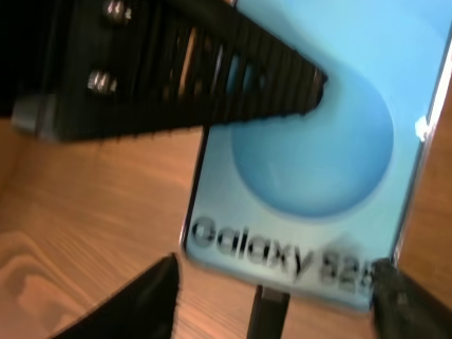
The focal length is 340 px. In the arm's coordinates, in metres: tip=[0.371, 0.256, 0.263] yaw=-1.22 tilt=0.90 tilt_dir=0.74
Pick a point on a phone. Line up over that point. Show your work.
Phone: at (304, 182)
Spot straight below the gripper: (297, 275)
Offset right in the image ≈ 0.006 m
Offset up in the image ≈ 0.028 m
Image right, in the arm's axes = (cos(yaw), sin(yaw)) = (cos(-1.22), sin(-1.22)) = (0.344, -0.939)
Image up, in the arm's axes = (-sin(yaw), cos(yaw)) = (0.939, 0.344)
Move = offset right × image right + offset up × image up = 0.006 × (0.344, -0.939) + 0.028 × (0.939, 0.344) = (0.028, 0.004) m
New position = tip + move = (0.371, 0.256) + (0.028, 0.004) = (0.399, 0.260) m
Distance to move = √(0.028² + 0.004²) = 0.028 m
Already lined up (within 0.02 m)? 0.028 ≥ 0.02, so no
